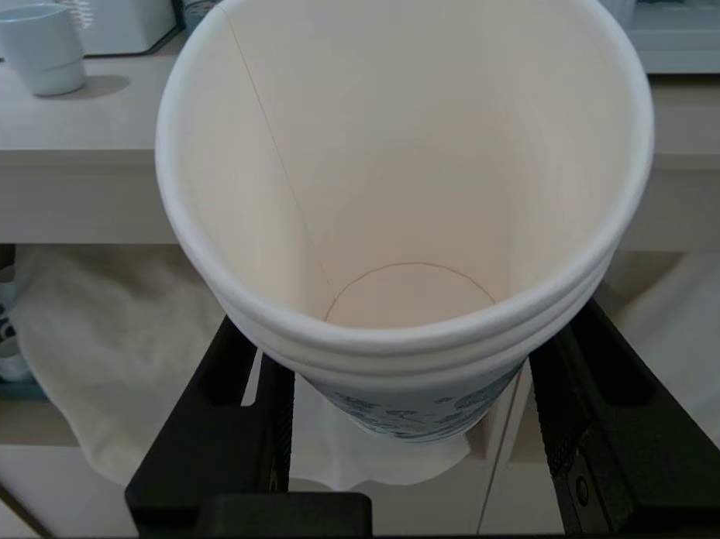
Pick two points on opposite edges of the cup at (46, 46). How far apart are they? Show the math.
True span ~ 7.2 cm
Edges: (6, 62), (76, 35)
Span in pixels = sqrt((76 - 6)**2 + (62 - 35)**2) = 75 px
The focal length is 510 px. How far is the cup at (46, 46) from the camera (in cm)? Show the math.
Distance = focal length * true span / span in pixels = 510 * 7.2 / 75 = 49.0 cm
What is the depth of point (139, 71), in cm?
57.9
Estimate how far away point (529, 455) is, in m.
0.727
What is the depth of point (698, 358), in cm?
66.7
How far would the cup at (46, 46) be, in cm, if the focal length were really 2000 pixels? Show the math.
Distance = focal length * true span / span in pixels = 2000 * 7.2 / 75 = 192.0 cm
